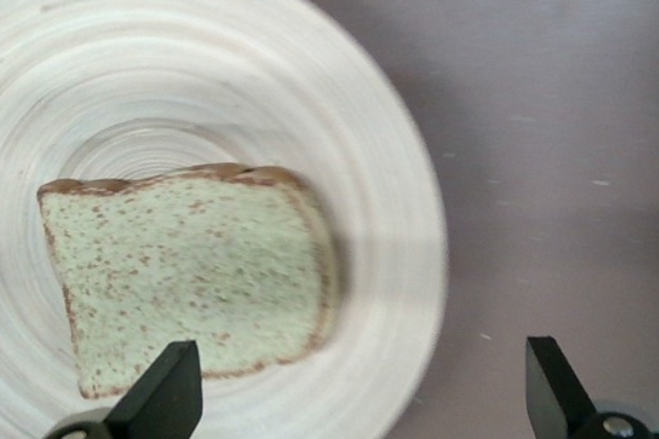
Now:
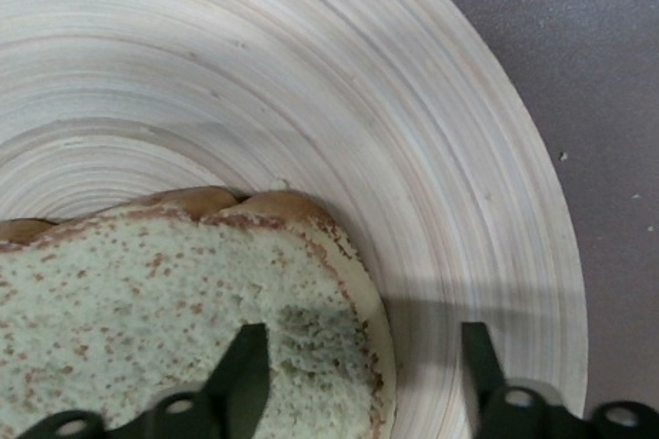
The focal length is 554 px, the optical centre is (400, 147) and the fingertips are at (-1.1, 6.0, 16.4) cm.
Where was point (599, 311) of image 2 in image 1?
[466, 252]
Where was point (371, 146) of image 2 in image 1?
[328, 141]
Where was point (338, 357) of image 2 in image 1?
[303, 265]
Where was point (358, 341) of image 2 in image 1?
[315, 255]
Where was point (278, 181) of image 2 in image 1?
[271, 160]
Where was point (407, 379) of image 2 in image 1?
[345, 289]
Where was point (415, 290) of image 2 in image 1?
[351, 229]
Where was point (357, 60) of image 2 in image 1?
[321, 91]
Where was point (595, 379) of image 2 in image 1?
[464, 297]
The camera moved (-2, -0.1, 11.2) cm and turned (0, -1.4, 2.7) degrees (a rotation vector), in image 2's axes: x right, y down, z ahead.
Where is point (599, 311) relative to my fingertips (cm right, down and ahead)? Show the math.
Same point in image 1: (466, 252)
Lens distortion: small
With the camera's turn undone = (466, 252) rotated by (0, 1.4, -2.7) degrees = (485, 249)
Parallax in x = 485 − 599 = -114 px
Pixels from centre = 485 − 400 = 85 px
Depth = (focal length × move right − pixels from centre × move ahead) / parallax = (554 × (-2) − 85 × 11.2) / (-114) = (-1108 − 952) / (-114) = -2060 / (-114) = 18.1 cm
Right of the camera = (x − centre x) × depth / focal length = (599 − 400) × 18.1 / 554 = 6.5 cm
Down from the camera = (y − centre y) × depth / focal length = (311 − 147) × 18.1 / 554 = 5.4 cm
Offset = (right, down, depth) − fingertips = (6.5, 5.4, 18.1) − (-1.1, 6.0, 16.4) = (7.6, -0.6, 1.7) cm
Is that point where the fingertips would close? no
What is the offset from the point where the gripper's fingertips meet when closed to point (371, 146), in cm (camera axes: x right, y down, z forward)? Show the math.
Same point in image 1: (328, 141)
Lens distortion: small
With the camera's turn undone = (328, 141) rotated by (0, 1.4, -2.7) degrees = (342, 144)
Parallax in x = 342 − 371 = -29 px
Pixels from centre = 342 − 400 = -58 px
Depth = (focal length × move right − pixels from centre × move ahead) / parallax = (554 × (-2) − (-58) × 11.2) / (-29) = (-1108 − (-649.6)) / (-29) = -458.4 / (-29) = 15.8 cm
Right of the camera = (x − centre x) × depth / focal length = (371 − 400) × 15.8 / 554 = -0.8 cm
Down from the camera = (y − centre y) × depth / focal length = (146 − 147) × 15.8 / 554 = 0.0 cm
Offset = (right, down, depth) − fingertips = (-0.8, 0.0, 15.8) − (-1.1, 6.0, 16.4) = (0.3, -6.0, -0.6) cm
Is that point where the fingertips would close? no
